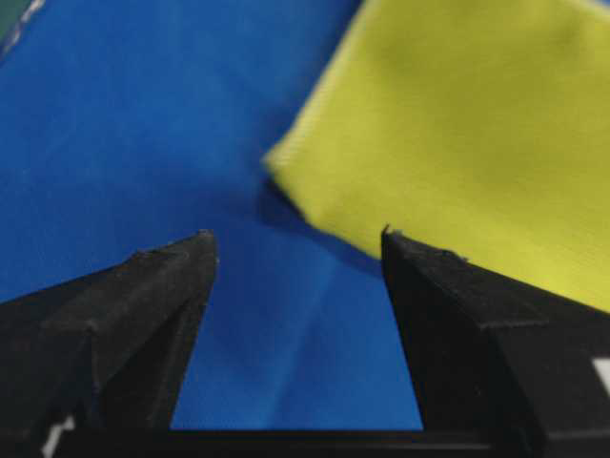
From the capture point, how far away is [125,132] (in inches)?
8.09

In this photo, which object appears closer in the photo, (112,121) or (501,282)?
(501,282)

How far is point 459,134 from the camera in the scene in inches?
8.22

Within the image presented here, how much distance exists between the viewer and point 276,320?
19.4 cm

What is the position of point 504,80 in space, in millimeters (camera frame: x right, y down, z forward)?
(75, -51, 215)

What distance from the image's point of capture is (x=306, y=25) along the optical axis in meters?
0.224

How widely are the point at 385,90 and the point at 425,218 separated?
0.164 feet

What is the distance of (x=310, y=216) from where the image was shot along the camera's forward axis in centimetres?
20.2

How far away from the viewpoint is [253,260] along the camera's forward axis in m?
0.199

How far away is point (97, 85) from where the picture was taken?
0.685 ft

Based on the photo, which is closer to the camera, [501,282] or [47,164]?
[501,282]

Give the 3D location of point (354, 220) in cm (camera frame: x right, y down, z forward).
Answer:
(2.0, -0.1, 20.2)

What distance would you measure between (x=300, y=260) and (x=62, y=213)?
0.259ft

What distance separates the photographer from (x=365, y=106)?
0.215 metres

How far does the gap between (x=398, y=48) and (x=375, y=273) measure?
84 millimetres

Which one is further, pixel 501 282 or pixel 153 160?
pixel 153 160

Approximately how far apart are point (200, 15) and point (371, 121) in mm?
74

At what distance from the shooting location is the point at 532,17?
22.0 centimetres

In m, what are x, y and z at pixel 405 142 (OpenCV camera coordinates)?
(0.038, -0.028, 0.210)

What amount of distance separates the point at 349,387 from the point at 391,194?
0.213 feet

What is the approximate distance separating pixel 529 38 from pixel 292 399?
0.498 feet
